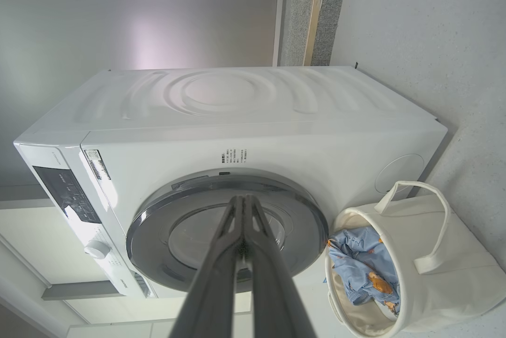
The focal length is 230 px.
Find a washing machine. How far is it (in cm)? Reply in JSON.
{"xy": [163, 141], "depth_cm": 41.5}
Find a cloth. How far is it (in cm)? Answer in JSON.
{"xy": [363, 265], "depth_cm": 48.9}
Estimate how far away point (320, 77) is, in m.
0.695
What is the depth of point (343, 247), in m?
0.564
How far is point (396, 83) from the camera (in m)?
0.631
